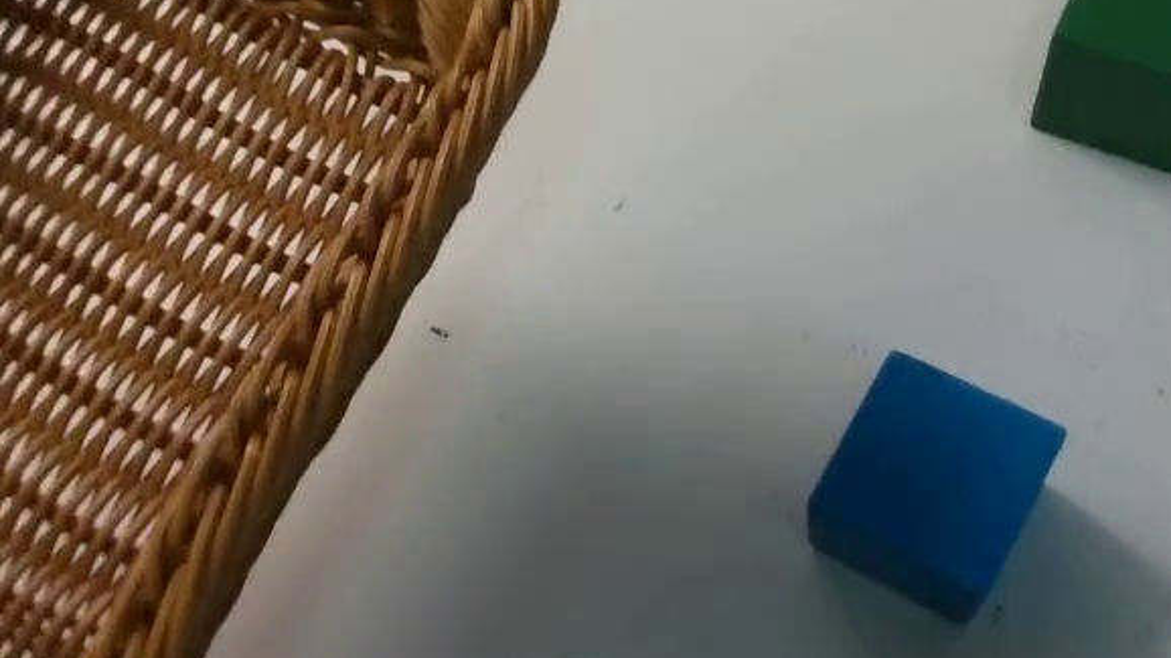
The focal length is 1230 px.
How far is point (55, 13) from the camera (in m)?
0.34
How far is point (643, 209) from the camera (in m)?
0.41
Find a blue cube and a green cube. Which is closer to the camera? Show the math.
Blue cube: pixel (924, 495), depth ≈ 31.7 cm
Green cube: pixel (1145, 47), depth ≈ 35.2 cm
Comparison: 31.7 < 35.2
Answer: blue cube
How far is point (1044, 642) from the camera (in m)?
0.35
